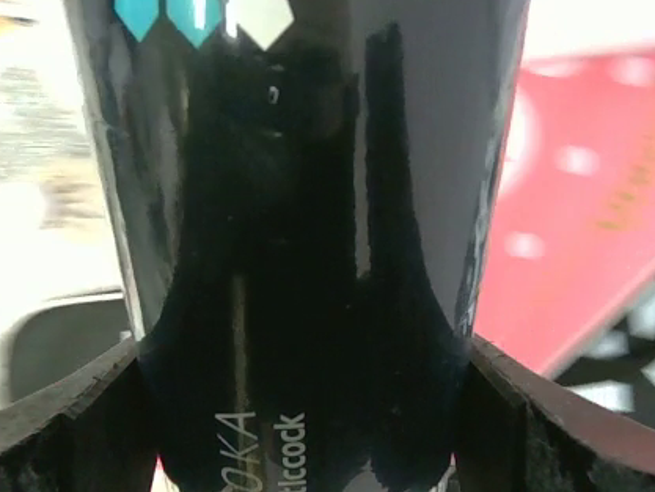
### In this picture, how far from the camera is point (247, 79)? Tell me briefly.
Point (247, 79) appears at a camera distance of 6.7 cm.

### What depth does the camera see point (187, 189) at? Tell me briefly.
The depth of point (187, 189) is 7.6 cm.

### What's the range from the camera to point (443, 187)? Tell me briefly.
Along the camera's viewing axis, point (443, 187) is 8.1 cm out.

